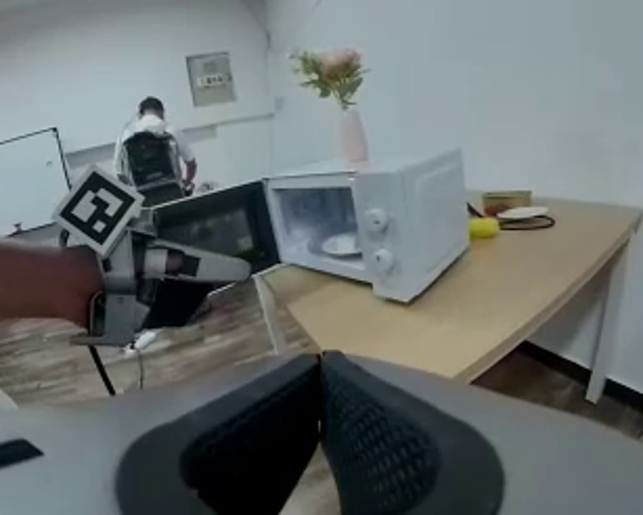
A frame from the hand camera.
Depth reading at the spot at (413, 285) in centimeters? Round it. Number only.
Answer:
56
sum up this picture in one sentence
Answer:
A hand-held gripper with a square black-and-white marker is next to the door of a white appliance on a wooden table, with a person standing in the background.
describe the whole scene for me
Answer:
A white microwave sits on a light wooden table against a pale wall, with a pink vase of flowers on top and a few small items, including something yellow, behind it. An arm with a gripper carrying a square marker is on the left by the microwave door, and dark gripper jaws show at the bottom edge. Further back, a person in a white top with something black on their back faces away, near a whiteboard.
Depth check: which is nearer the camera, the microwave seen at (384, 216) or the spot at (97, 93)?
Answer:
microwave seen at (384, 216)
which of the spot at (45, 107) and the spot at (514, 128) does the camera see from farther away
Answer:
spot at (45, 107)
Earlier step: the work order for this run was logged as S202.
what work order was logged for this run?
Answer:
S202
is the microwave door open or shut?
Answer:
Open
Determine whether the spot at (522, 143) or the spot at (325, 36) is closer to the camera.
Answer:
spot at (522, 143)
